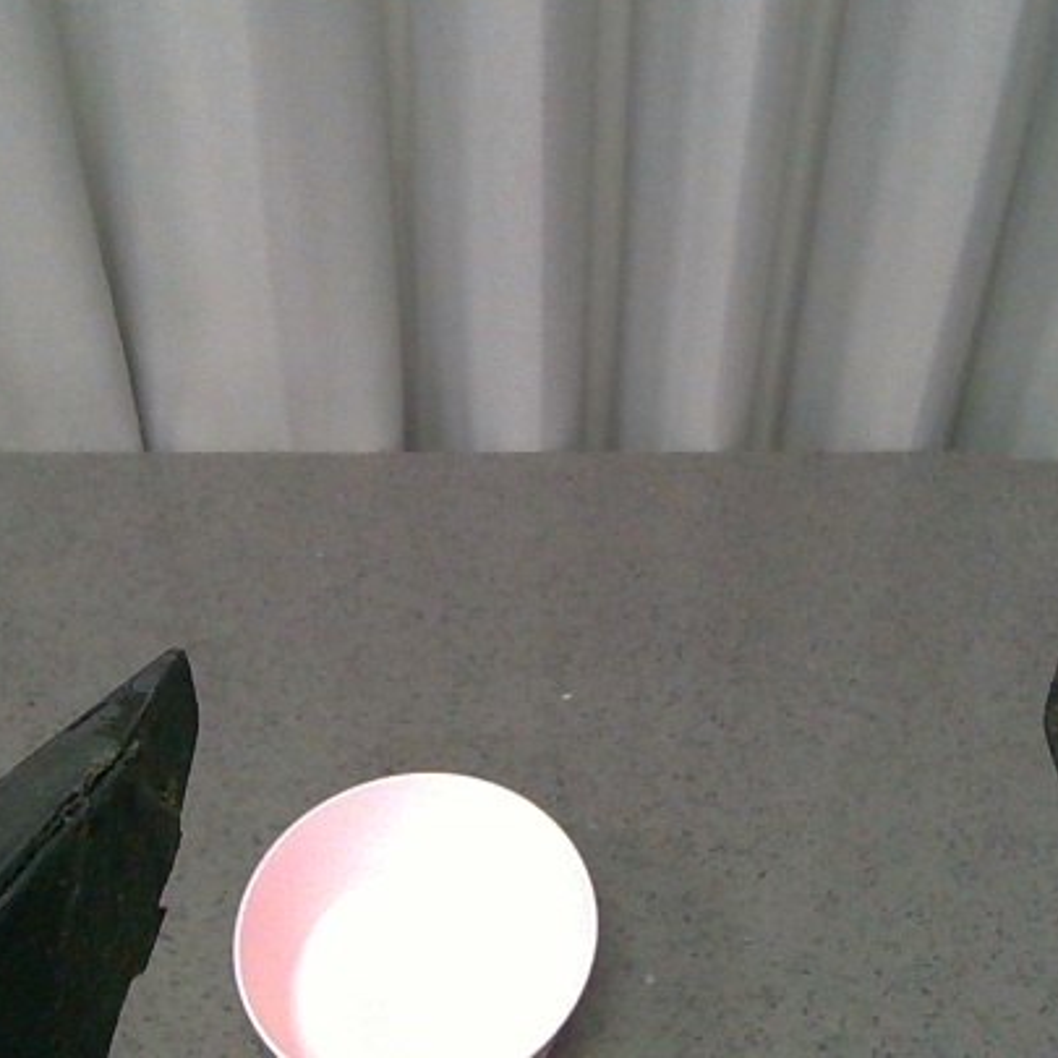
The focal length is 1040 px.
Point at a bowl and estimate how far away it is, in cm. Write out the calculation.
Position in the image: (414, 915)
Endpoints: (239, 915), (599, 915)
Apparent size = 599 - 239 = 360 px
Physical size ≈ 12.7 cm
Depth = focal length · physical size / apparent size = 1040 · 12.7 / 360 = 36.7 cm
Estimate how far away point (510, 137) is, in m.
0.595
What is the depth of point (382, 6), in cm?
57.0
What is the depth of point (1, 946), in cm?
6.9
